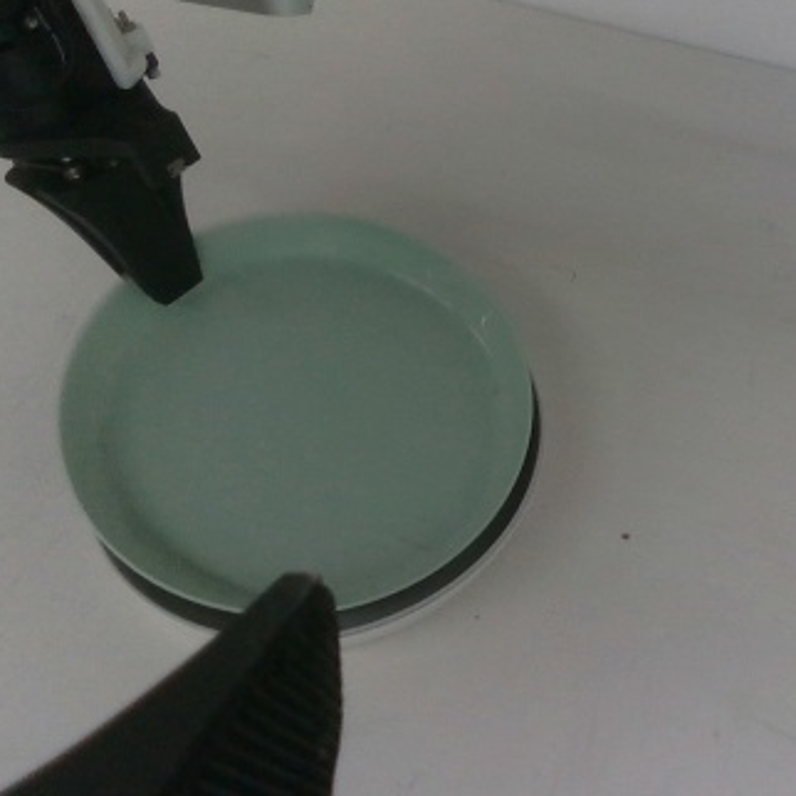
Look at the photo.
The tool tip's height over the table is 0.284 m.
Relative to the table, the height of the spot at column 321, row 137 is 0.000 m.
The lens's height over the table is 0.394 m.
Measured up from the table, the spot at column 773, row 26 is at 0.021 m.
